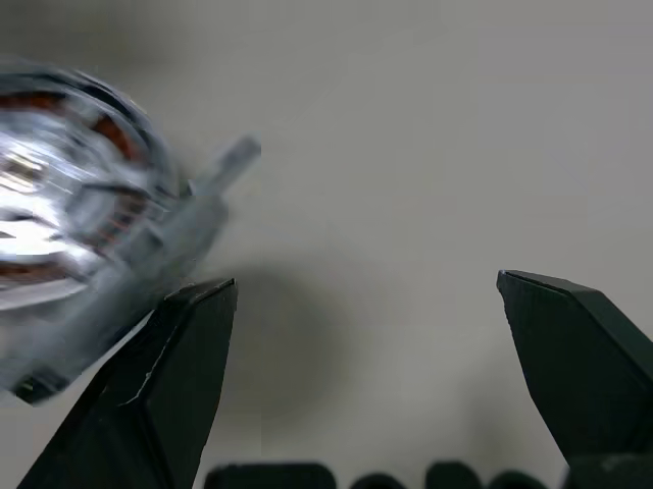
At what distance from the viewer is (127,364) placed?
0.062 m

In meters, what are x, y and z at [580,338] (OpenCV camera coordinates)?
(0.046, 0.016, 0.072)

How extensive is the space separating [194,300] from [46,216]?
99mm

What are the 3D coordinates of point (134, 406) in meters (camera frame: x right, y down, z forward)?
(-0.027, 0.023, 0.057)

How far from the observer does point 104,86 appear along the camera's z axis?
0.506 feet

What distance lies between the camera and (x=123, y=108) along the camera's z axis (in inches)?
6.15

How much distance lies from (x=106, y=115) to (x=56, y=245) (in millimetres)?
54

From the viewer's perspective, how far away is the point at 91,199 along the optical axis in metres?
0.147

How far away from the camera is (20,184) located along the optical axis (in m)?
0.141

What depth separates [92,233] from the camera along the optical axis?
0.469 ft

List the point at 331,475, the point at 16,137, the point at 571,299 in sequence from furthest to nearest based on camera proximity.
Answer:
the point at 16,137 > the point at 571,299 > the point at 331,475

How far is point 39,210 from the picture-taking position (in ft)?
0.461

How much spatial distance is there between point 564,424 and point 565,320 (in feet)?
0.063

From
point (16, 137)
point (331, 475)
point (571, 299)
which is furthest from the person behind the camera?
point (16, 137)

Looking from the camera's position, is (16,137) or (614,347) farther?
(16,137)

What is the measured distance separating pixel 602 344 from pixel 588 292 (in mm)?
12

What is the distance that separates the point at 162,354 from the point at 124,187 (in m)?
0.107

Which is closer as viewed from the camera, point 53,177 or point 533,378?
point 533,378

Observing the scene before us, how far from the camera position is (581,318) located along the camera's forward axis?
7.2 centimetres

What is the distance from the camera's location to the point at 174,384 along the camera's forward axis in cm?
6.5

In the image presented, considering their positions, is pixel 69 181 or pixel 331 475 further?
pixel 69 181

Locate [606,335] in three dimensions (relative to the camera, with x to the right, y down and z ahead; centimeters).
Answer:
(4.7, 1.5, 6.6)
